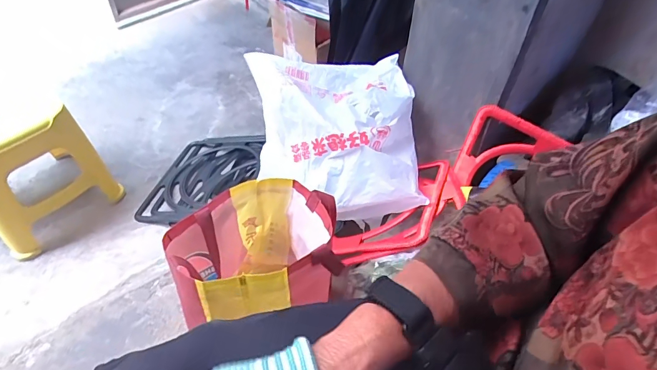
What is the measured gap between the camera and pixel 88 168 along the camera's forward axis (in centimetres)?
95.6

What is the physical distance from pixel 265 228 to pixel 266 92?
0.922ft

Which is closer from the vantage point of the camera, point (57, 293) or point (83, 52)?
point (57, 293)

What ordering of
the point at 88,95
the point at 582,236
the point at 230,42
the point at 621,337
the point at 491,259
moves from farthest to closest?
the point at 230,42
the point at 88,95
the point at 491,259
the point at 582,236
the point at 621,337

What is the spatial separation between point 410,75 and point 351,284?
455 mm

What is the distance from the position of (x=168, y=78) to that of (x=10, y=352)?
97.5 cm

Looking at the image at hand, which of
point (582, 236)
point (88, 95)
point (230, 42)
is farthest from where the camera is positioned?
point (230, 42)

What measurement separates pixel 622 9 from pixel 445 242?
710 millimetres

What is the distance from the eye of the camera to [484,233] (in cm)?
31.9

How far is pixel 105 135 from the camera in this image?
122.0cm

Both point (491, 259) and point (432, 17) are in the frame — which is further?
point (432, 17)

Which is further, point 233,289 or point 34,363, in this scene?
point 34,363

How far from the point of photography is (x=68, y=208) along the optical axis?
38.06 inches

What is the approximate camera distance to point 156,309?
2.640 ft

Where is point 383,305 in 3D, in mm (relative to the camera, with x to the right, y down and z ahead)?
(39, 85, 279)

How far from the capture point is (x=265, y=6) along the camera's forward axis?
1705 mm

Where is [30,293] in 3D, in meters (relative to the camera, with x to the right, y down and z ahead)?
(-0.637, 0.231, 0.844)

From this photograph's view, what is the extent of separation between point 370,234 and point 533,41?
446 mm

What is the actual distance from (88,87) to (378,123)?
1003 millimetres

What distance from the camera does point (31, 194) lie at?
1.062 m

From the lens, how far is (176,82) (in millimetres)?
1416

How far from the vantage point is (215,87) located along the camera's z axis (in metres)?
1.396

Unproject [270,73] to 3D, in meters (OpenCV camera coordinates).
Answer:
(-0.120, -0.231, 0.819)
